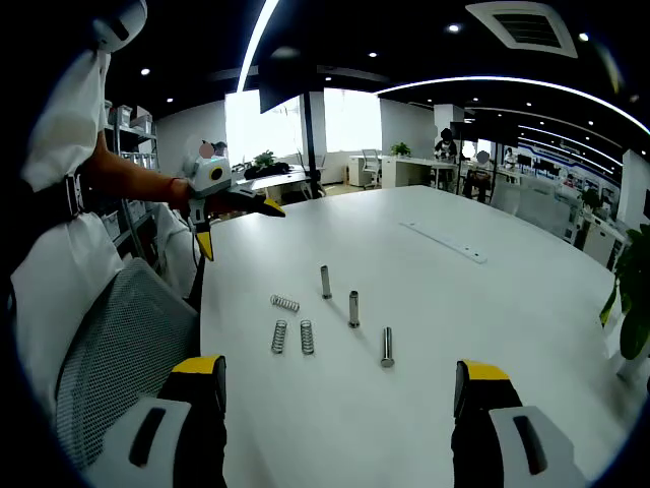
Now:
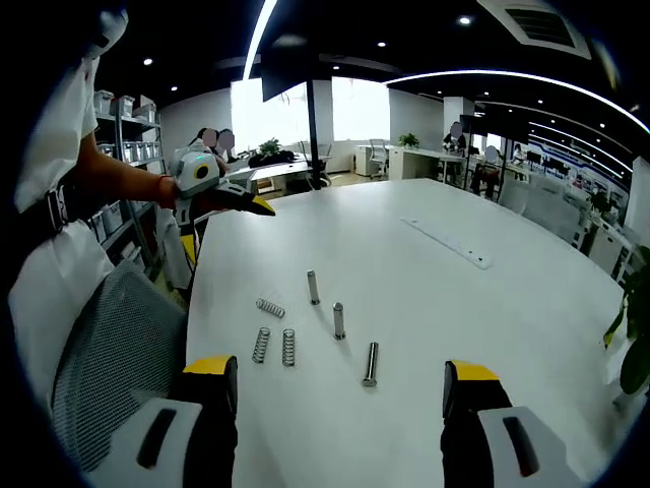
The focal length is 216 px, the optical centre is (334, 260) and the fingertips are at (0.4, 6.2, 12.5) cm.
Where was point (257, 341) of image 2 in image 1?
[274, 333]
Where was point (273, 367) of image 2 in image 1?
[292, 356]
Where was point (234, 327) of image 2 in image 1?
[246, 324]
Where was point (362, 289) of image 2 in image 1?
[368, 286]
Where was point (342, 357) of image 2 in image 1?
[358, 342]
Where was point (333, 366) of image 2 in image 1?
[349, 351]
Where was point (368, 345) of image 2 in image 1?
[382, 330]
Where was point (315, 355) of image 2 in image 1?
[331, 343]
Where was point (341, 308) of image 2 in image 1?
[356, 296]
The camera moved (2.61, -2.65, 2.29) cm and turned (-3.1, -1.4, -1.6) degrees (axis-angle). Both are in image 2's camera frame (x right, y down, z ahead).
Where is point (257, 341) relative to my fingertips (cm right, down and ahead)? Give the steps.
Same point in image 1: (274, 333)
Lens distortion: too large to triangulate
Depth by eye: about 27.4 cm
Right of the camera: about -10.8 cm
Down from the camera: about 11.2 cm
Offset = (right, down, depth) - fingertips = (-10.8, 11.2, 27.4) - (0.4, 6.2, 12.5) = (-11.2, 5.0, 14.9) cm
Between the fingers? no
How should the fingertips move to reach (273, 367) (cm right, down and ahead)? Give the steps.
Same point in image 1: (292, 356)
Lens distortion: too large to triangulate
Depth by eye: about 24.4 cm
Right of the camera: about -7.8 cm
Down from the camera: about 13.6 cm
Offset = (right, down, depth) - fingertips = (-7.8, 13.6, 24.4) - (0.4, 6.2, 12.5) = (-8.2, 7.4, 11.9) cm
Between the fingers? no
